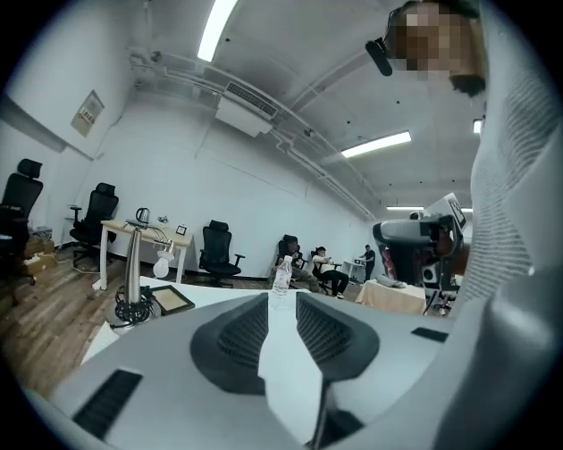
does the camera sit more than 10 m from the spot at pixel (390, 215)
Yes or no?

No

does the camera sit more than 10 m from the spot at pixel (348, 246)
Yes or no?

No

does the camera sit more than 1 m from the spot at pixel (331, 107)
Yes or no?

Yes

does the camera sit more than 3 m from the spot at pixel (392, 304)
Yes or no?

No

does the camera sit more than 8 m from the spot at pixel (330, 235)
Yes or no?

No

